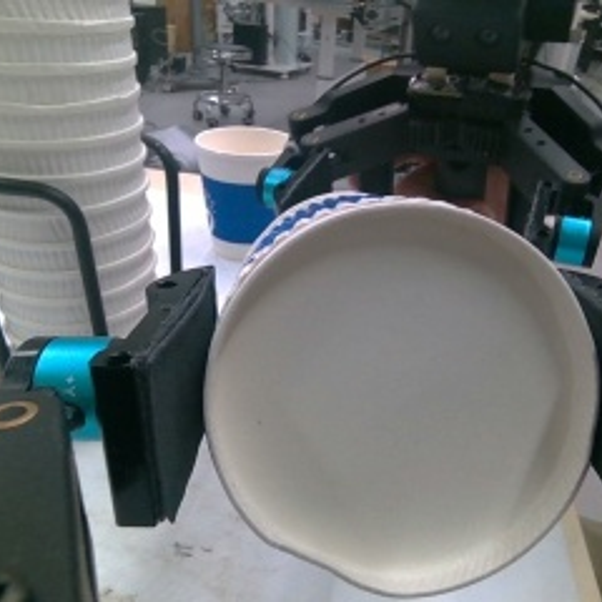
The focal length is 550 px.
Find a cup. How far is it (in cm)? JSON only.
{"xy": [232, 199], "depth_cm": 41.3}
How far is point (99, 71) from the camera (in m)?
0.22
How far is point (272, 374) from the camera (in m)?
0.09
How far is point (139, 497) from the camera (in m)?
0.08
